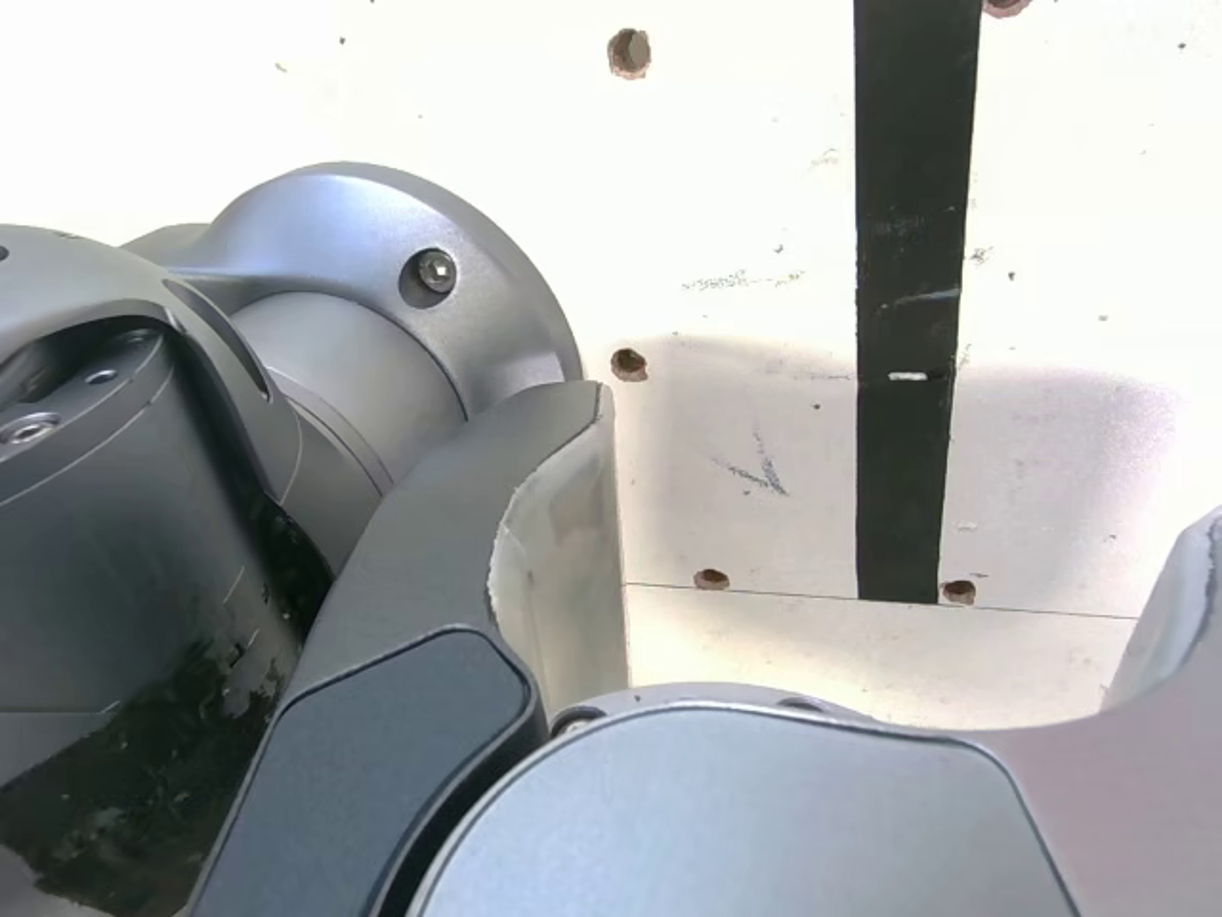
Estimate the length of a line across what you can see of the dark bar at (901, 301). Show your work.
Actual size ≈ 2.0 cm
Edges: (856, 301), (959, 301)
Size in pixels = 959 - 856 = 103 px
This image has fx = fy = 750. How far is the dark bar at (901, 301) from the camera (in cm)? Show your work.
Depth = focal length * actual size / size in pixels = 750 * 2.0 / 103 = 14.6 cm
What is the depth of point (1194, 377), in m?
0.147
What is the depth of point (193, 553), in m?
0.102
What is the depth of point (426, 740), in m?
0.066
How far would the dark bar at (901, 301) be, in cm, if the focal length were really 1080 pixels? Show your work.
Depth = focal length * actual size / size in pixels = 1080 * 2.0 / 103 = 21.0 cm
